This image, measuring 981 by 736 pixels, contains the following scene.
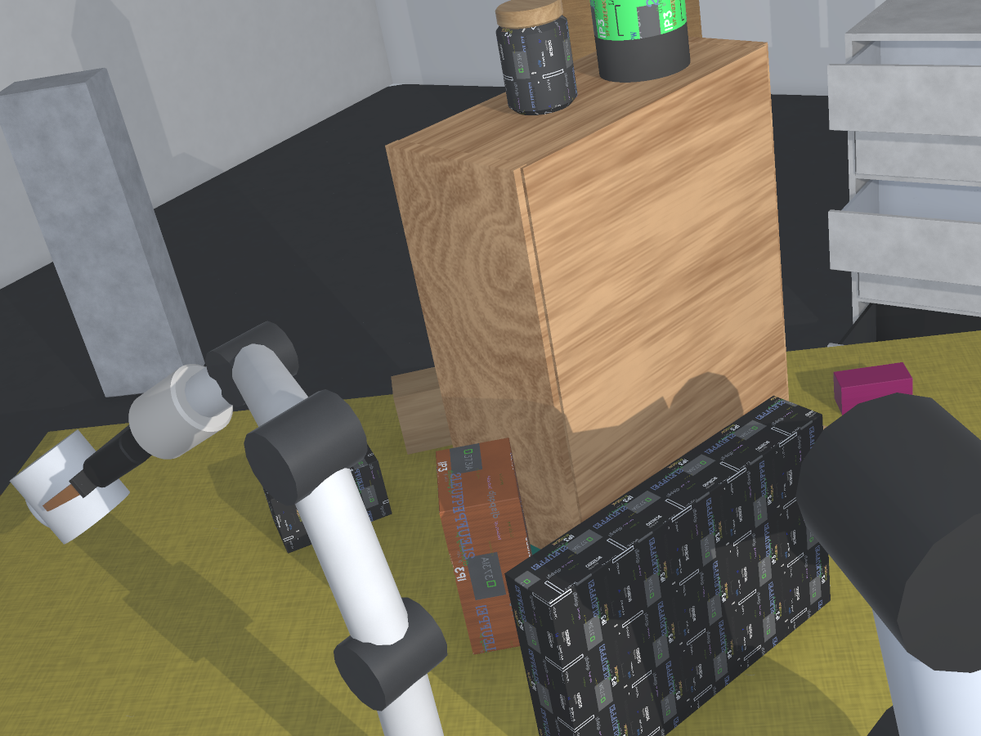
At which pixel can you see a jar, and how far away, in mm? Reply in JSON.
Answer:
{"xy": [535, 56], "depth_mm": 1041}

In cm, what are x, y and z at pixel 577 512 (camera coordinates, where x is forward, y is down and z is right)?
(112.7, 13.8, 8.3)

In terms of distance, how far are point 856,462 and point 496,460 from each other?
0.474 metres

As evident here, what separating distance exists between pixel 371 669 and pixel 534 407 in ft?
1.194

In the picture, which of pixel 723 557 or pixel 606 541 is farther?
pixel 723 557

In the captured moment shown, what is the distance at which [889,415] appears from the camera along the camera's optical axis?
0.633 m

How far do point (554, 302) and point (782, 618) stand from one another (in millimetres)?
335

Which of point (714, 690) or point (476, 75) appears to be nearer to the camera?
point (714, 690)

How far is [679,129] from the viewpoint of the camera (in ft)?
3.551

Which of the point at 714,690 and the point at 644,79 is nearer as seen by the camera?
the point at 714,690

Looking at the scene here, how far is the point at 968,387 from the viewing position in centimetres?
131.8

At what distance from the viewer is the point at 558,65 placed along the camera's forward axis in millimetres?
1051

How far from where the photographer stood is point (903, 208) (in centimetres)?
262.5

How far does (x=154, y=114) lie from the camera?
4.552 m

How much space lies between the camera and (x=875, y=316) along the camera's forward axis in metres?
2.757

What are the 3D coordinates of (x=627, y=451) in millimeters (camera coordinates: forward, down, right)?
(1152, 82, 133)

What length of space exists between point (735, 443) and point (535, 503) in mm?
273

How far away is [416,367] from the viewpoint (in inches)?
122.36
